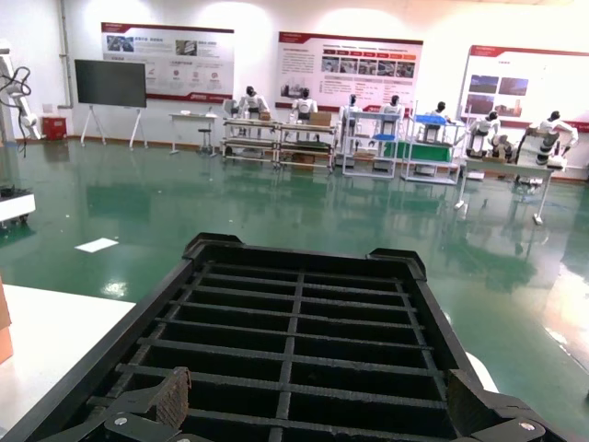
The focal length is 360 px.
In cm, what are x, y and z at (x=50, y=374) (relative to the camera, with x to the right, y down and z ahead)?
(-32.7, 20.1, 47.4)

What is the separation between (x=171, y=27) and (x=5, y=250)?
5290mm

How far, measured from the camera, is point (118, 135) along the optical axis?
670.6 centimetres

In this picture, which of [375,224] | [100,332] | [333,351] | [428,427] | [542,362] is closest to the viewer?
[428,427]

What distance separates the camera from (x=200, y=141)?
6.710 meters

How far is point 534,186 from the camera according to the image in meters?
5.650

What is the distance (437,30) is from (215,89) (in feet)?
12.553

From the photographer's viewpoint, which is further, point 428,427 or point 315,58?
point 315,58

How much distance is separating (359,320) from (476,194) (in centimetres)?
563.8

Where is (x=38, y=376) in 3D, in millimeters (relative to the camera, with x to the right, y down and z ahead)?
(-340, 201, 469)

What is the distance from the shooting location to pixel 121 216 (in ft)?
11.028

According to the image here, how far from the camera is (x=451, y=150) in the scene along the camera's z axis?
547.0 cm

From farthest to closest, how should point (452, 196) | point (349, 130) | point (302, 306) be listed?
1. point (349, 130)
2. point (452, 196)
3. point (302, 306)

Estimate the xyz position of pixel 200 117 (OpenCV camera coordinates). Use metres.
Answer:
(-1.715, -1.888, 6.417)

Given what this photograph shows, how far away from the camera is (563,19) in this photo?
537.4cm

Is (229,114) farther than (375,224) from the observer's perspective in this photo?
Yes

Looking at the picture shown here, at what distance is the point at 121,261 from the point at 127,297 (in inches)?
21.23

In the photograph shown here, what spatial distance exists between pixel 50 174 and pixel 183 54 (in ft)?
10.299

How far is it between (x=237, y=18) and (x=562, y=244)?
5818mm

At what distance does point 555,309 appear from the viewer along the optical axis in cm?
232.0

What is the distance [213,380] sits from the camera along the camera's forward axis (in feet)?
1.042

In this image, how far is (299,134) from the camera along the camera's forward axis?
20.087 ft

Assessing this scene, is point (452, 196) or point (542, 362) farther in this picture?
point (452, 196)
